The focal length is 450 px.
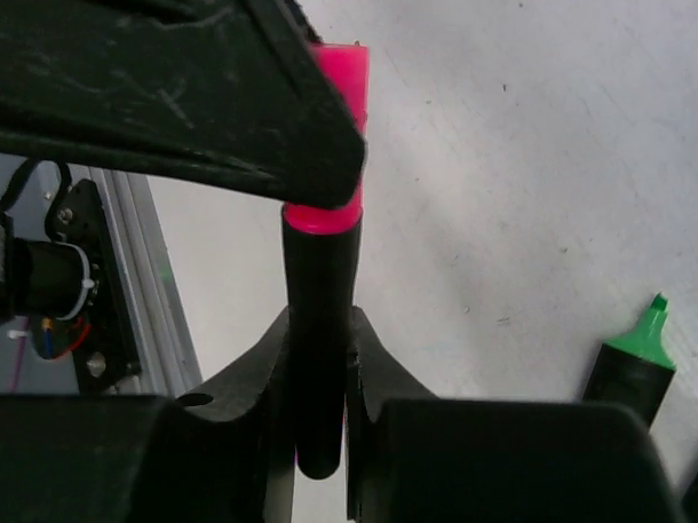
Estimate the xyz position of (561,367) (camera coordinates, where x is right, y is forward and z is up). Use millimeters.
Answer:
(100, 211, -50)

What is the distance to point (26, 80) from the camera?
60 millimetres

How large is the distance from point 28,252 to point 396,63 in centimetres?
30.1

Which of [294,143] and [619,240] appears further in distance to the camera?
[619,240]

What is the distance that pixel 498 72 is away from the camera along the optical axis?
0.814 ft

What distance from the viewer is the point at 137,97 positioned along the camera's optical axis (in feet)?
0.208

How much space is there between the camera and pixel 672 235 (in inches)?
7.81

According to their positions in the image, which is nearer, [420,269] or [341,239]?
[341,239]

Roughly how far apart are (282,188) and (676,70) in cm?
22.5

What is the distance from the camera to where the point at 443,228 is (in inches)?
9.81

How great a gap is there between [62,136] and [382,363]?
7.0cm

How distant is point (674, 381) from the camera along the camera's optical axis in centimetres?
19.0

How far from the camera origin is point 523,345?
0.723 ft

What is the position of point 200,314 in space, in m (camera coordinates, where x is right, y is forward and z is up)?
(-0.108, 0.326, -0.038)

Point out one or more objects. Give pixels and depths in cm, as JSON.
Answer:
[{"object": "green-tipped marker", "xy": [636, 363], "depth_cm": 18.3}, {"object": "cap", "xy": [342, 88], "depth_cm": 7.7}, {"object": "black barrel", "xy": [320, 318], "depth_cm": 9.6}]

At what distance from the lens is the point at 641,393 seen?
18.2 cm

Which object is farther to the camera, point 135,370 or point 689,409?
point 135,370

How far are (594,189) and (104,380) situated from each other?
37.3cm
